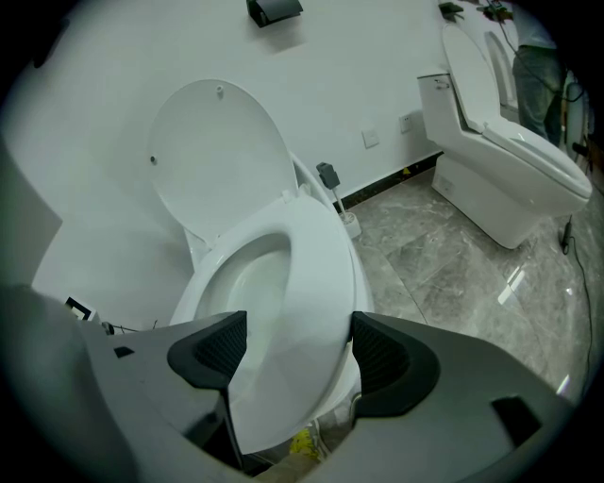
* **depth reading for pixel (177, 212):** 32.8 cm
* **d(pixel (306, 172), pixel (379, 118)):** 60.9 cm
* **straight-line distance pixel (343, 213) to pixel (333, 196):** 13.4 cm
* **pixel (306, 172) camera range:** 30.4 cm
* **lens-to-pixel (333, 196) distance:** 76.7 cm
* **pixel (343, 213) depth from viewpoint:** 69.8 cm
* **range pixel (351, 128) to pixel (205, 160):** 62.2 cm
